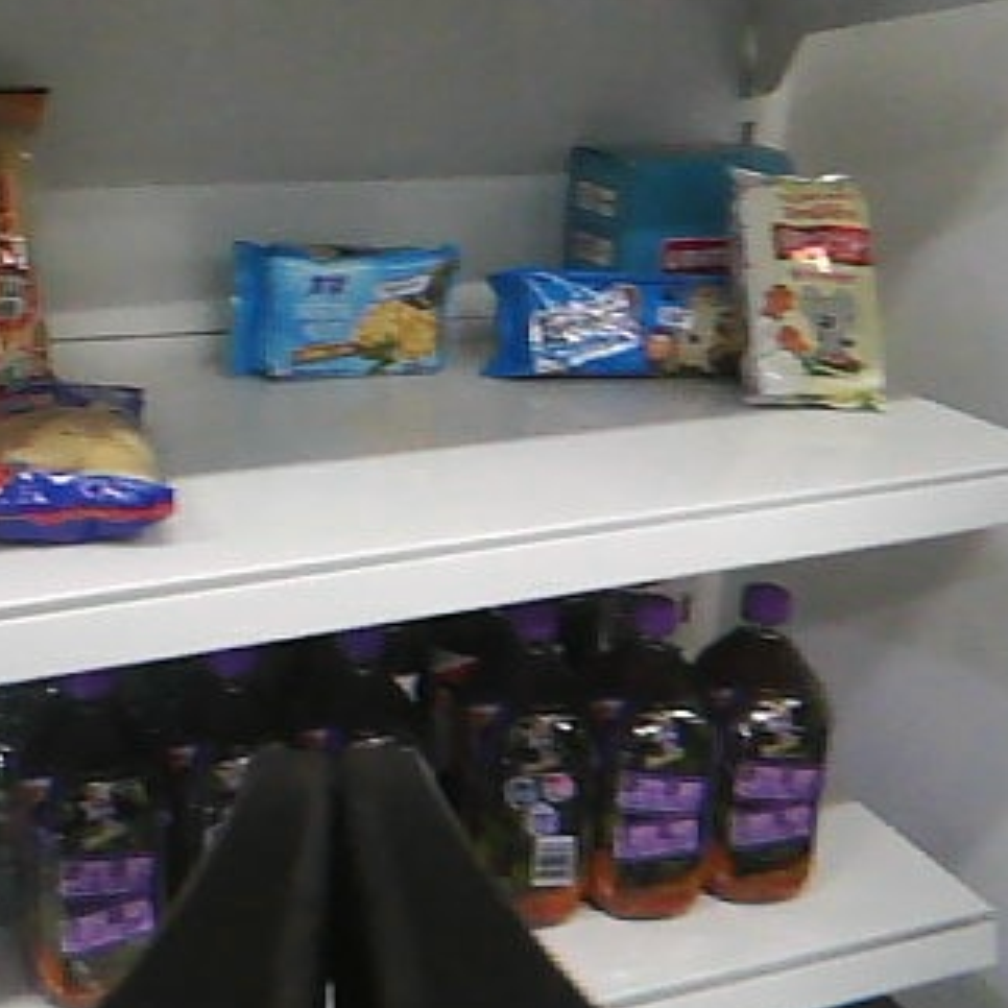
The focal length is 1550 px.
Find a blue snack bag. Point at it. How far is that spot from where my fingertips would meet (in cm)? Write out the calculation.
Where the fingertips would meet: at (341, 864), depth ≈ 12.0 cm
Blue snack bag: at (317, 308), depth ≈ 100.3 cm
Ahead = object depth - fingertip depth = 100.3 - 12.0 = 88.3 cm
Right of the fingertips ≈ -1.5 cm
Down from the fingertips ≈ -14.0 cm
Straight-line distance = sqrt(ahead^2 + right^2 + down^2) = sqrt(88.3^2 + (-1.5)^2 + (-14.0)^2) = 89.4 cm
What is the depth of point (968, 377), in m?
1.118
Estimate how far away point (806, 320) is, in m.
1.013
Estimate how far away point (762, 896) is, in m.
0.994
